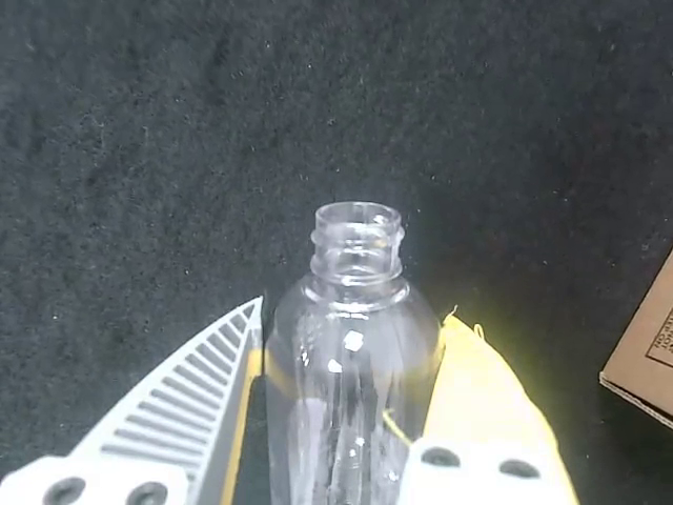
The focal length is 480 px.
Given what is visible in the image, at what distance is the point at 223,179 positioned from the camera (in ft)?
0.55

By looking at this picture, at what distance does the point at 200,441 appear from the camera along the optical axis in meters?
0.08

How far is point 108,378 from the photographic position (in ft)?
0.56

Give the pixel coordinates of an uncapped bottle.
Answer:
(358, 247)

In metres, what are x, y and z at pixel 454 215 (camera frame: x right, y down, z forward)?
(0.047, -0.011, 0.171)

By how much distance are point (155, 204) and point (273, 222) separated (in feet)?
0.14

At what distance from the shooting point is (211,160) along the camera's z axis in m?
0.17

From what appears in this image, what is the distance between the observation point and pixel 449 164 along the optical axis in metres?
0.17

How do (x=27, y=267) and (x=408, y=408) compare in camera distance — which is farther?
(x=27, y=267)

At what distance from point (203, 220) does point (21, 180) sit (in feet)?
0.21

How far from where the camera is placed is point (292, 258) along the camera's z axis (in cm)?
17.0

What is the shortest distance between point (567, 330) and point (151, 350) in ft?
0.49

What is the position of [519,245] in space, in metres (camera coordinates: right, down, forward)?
(0.070, -0.001, 0.173)

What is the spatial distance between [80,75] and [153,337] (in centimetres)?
9.3

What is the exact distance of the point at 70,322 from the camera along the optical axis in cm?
16.9

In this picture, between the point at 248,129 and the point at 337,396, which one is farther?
the point at 248,129

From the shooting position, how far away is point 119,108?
16.4cm

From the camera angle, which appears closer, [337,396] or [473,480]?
[473,480]
